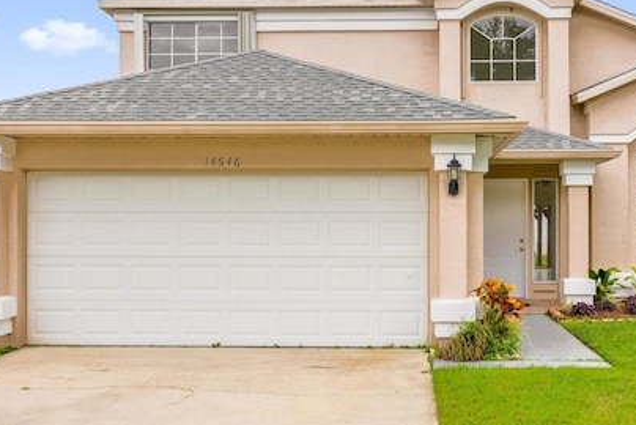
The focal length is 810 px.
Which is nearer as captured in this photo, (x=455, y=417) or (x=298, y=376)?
(x=455, y=417)

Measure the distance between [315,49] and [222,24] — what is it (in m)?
1.99

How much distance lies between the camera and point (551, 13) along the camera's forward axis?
611 inches

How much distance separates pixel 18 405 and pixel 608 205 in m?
11.3

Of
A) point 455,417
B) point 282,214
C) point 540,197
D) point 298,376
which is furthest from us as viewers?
point 540,197

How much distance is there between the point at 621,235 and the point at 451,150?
6.77 metres

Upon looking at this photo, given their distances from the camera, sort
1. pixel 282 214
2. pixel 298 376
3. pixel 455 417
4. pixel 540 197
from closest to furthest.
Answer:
1. pixel 455 417
2. pixel 298 376
3. pixel 282 214
4. pixel 540 197

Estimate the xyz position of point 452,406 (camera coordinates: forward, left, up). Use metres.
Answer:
(7.31, -1.21, -1.74)

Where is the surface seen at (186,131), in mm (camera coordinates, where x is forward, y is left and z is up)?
(10120, 1609, 1001)

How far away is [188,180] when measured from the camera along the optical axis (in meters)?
10.9

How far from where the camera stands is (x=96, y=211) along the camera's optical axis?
1099 cm

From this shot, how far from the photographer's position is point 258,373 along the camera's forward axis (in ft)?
30.1

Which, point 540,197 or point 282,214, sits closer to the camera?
point 282,214

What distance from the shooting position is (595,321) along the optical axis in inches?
508

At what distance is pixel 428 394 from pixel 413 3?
33.4 feet

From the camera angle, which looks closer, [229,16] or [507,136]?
[507,136]

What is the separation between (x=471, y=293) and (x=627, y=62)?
865 cm

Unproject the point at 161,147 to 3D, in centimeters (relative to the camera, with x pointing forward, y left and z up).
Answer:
(1076, 203, 86)

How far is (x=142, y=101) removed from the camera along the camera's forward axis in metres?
10.8

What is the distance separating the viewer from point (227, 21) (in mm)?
16806

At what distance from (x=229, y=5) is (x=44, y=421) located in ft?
36.3

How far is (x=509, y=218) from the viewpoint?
612 inches

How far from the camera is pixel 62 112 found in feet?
34.9
